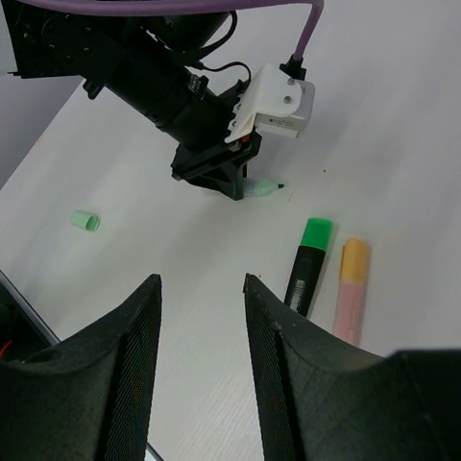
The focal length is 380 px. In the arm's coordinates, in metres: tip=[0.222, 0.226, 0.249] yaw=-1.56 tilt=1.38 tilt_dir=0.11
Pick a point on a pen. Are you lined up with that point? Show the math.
Pen: at (316, 239)
Spot straight below the gripper: (318, 364)
Offset right in the picture ~ 0.017 m
Offset up in the picture ~ 0.115 m
Picture right, in the arm's axes = (cos(yaw), sin(yaw)) = (cos(-1.56), sin(-1.56)) = (0.011, -1.000)
Picture up, in the arm's axes = (-sin(yaw), cos(yaw)) = (1.000, 0.011)
Move = offset right * picture right + offset up * picture up = 0.017 * (0.011, -1.000) + 0.115 * (1.000, 0.011) = (0.115, -0.016) m
New position = tip + move = (0.222, 0.226) + (0.115, -0.016) = (0.337, 0.210) m
Length of the move = sqrt(0.115**2 + (-0.016)**2) = 0.116 m
Lined up (within 0.02 m)? 0.116 >= 0.02, so no
